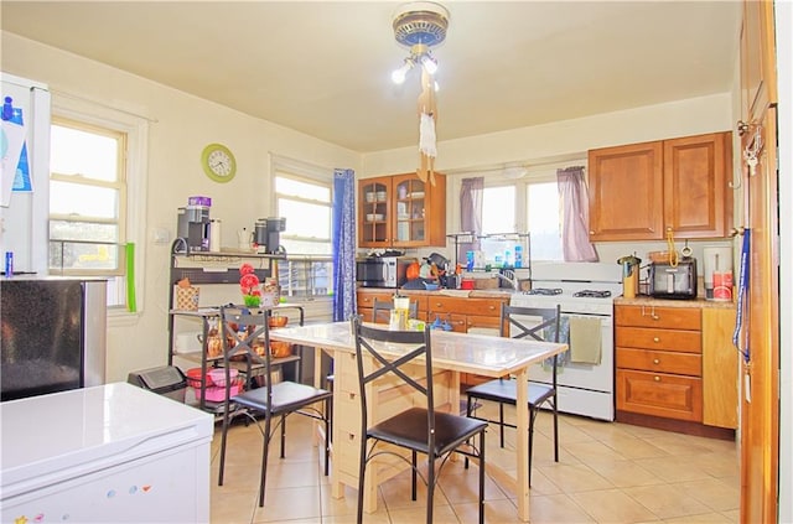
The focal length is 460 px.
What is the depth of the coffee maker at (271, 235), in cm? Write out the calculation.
Opposite edges: (270, 217), (270, 254)
Real size ≈ 32.3 cm
Apparent size = 254 - 217 = 37 px
Distance = focal length · real size / apparent size = 460 · 32.3 / 37 = 401.6 cm
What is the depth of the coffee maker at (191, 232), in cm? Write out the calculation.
Opposite edges: (193, 206), (193, 252)
Real size ≈ 33.8 cm
Apparent size = 252 - 206 = 46 px
Distance = focal length · real size / apparent size = 460 · 33.8 / 46 = 338.0 cm
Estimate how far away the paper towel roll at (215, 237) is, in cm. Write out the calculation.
Opposite edges: (215, 219), (214, 252)
Real size ≈ 25.3 cm
Apparent size = √((215 - 214)² + (252 - 219)²) = 33 px
Distance = focal length · real size / apparent size = 460 · 25.3 / 33 = 352.7 cm
